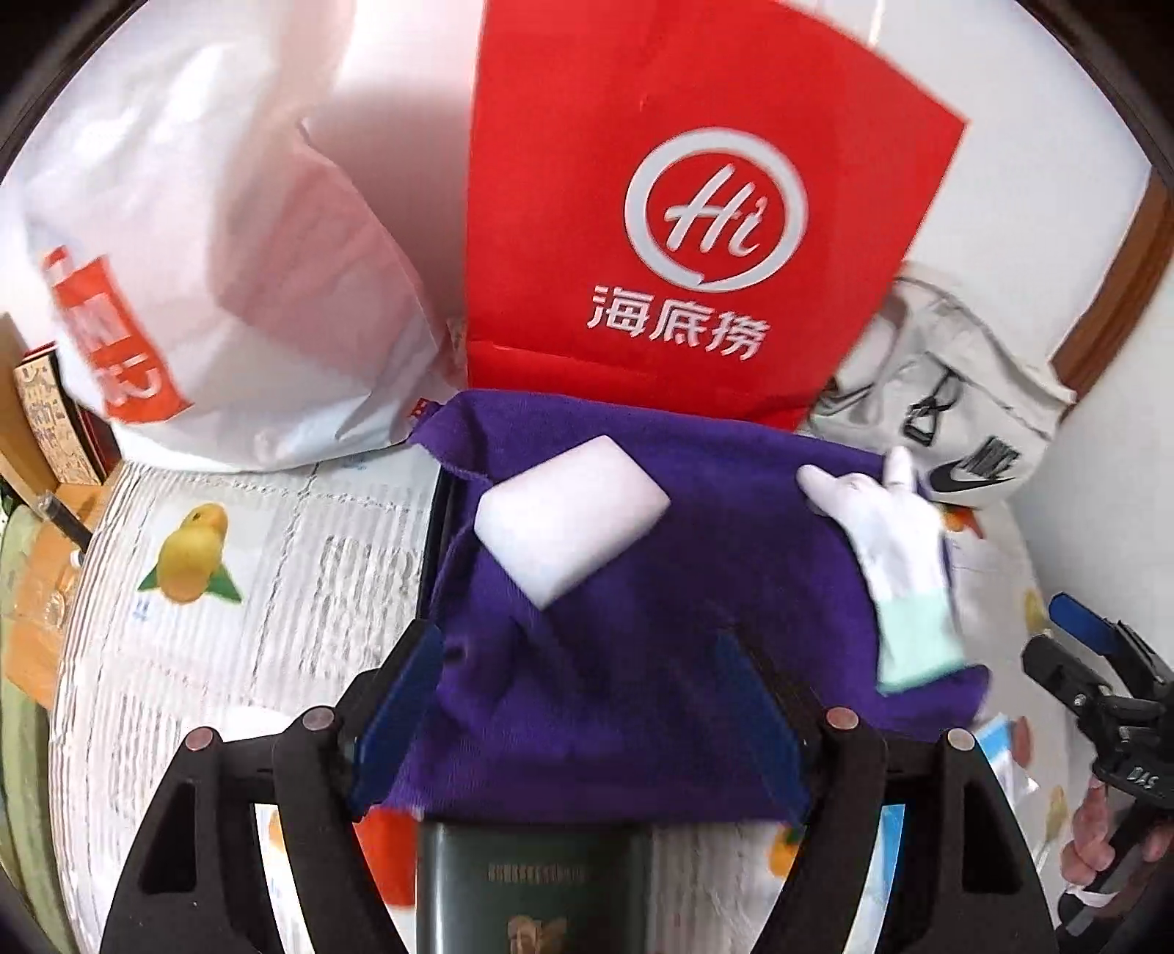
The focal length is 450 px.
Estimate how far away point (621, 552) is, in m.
0.231
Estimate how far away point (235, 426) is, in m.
0.169
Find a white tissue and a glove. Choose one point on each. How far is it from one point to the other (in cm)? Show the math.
White tissue: pixel (569, 514), depth ≈ 20.2 cm
Glove: pixel (890, 525), depth ≈ 23.0 cm
Difference across the image ≈ 19.6 cm
Depth difference = 23.0 - 20.2 = 2.8 cm
Total distance = sqrt(difference across the image^2 + depth difference^2) = sqrt(19.6^2 + 2.8^2) = 19.8 cm
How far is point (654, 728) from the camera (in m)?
0.191
